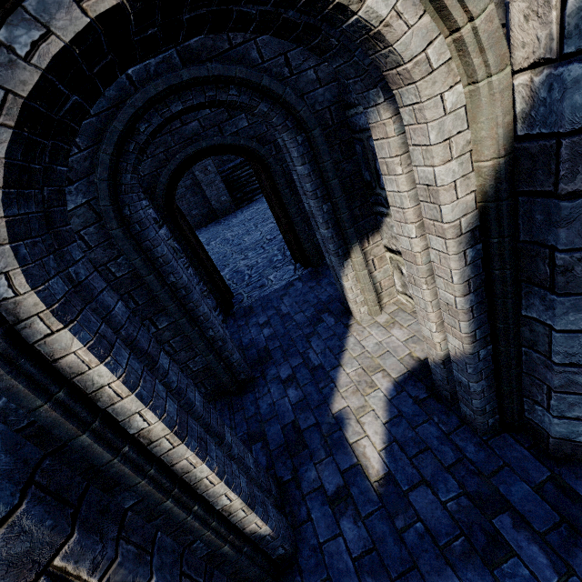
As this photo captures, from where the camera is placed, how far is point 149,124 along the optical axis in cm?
257

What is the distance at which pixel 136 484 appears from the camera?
137 centimetres

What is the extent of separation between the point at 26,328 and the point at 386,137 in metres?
1.87

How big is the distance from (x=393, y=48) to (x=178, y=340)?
3259mm

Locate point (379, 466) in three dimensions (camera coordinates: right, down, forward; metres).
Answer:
(0.75, 1.48, 2.46)

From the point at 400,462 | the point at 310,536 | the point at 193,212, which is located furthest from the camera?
the point at 193,212

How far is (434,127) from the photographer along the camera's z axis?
1.25 m

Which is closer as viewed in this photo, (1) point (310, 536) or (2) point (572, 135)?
(2) point (572, 135)

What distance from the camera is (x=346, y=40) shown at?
133 cm

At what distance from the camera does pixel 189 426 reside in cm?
159

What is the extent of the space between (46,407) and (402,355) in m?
3.12

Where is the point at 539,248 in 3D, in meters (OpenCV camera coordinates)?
(1.18, -0.20, 1.38)

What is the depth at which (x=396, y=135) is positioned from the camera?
5.11 feet

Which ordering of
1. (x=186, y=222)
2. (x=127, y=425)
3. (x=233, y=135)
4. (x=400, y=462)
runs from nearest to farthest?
(x=127, y=425), (x=400, y=462), (x=233, y=135), (x=186, y=222)

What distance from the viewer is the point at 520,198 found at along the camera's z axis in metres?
1.33

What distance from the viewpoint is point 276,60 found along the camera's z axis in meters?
2.67

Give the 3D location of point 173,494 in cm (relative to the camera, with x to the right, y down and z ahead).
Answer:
(-61, 105, 150)

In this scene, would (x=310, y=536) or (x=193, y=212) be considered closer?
(x=310, y=536)

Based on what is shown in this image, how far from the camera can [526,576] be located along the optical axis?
1.68 m

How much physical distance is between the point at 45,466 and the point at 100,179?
2275 millimetres

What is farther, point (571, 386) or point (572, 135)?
point (571, 386)

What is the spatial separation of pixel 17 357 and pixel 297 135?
284 cm

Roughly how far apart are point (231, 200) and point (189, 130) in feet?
34.5
